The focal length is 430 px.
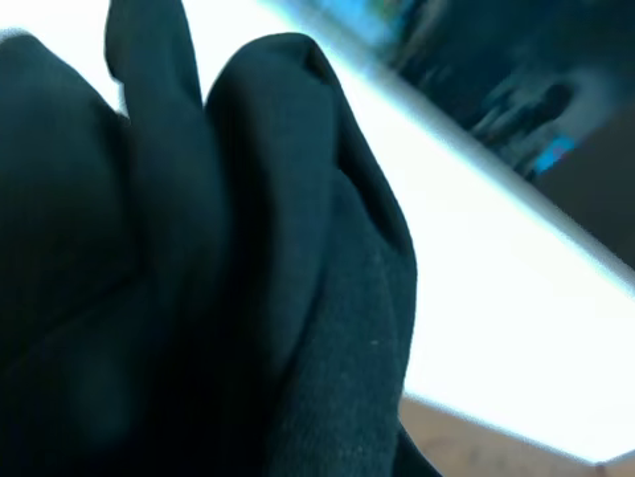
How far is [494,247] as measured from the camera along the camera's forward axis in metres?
0.567

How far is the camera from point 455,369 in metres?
0.745

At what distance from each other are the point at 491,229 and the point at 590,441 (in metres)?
0.772

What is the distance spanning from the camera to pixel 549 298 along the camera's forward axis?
65.0cm

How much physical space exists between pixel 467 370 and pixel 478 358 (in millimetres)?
35

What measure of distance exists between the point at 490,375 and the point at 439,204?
1.366 feet

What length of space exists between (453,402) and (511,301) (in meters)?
0.280

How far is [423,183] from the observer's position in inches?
19.26

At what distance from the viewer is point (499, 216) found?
21.04 inches

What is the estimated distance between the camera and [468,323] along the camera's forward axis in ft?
2.186

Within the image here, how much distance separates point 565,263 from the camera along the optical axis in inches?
23.82

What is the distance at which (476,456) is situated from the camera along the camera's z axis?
0.810 m

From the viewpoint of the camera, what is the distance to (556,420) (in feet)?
2.986

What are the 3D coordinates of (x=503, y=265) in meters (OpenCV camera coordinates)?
(0.252, 0.037, 0.591)

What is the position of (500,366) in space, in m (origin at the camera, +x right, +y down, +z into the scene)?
(0.318, 0.222, 0.753)

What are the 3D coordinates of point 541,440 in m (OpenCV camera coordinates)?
(0.499, 0.450, 0.965)
